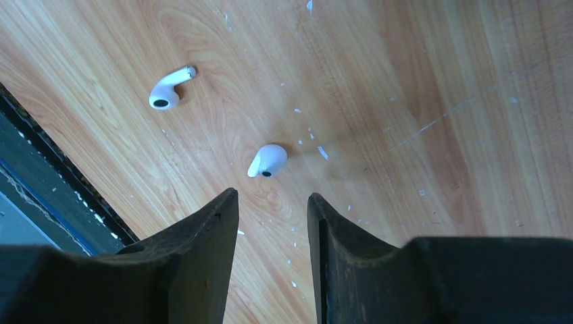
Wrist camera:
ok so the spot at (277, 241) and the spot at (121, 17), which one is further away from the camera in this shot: The spot at (277, 241)
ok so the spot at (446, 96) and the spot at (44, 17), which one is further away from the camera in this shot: The spot at (44, 17)
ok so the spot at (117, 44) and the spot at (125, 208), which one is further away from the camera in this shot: The spot at (125, 208)
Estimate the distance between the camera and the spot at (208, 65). 15.0 centimetres
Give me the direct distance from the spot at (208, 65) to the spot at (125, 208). 17.1 centimetres
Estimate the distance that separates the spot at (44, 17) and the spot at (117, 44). 5.2 centimetres
